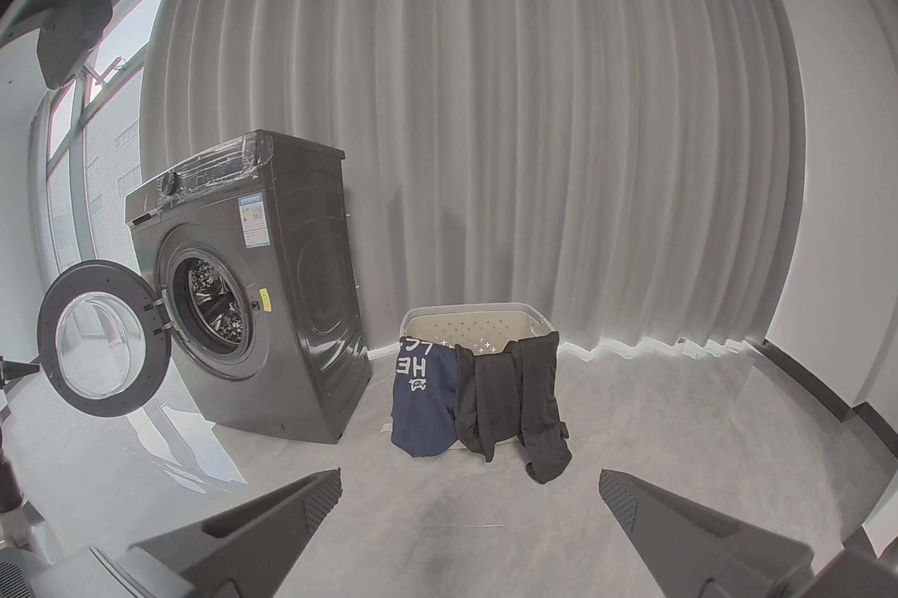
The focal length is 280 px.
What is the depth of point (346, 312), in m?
0.863
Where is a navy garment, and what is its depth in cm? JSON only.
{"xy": [425, 367], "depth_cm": 57.4}
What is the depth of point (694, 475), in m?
0.610
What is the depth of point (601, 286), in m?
1.074
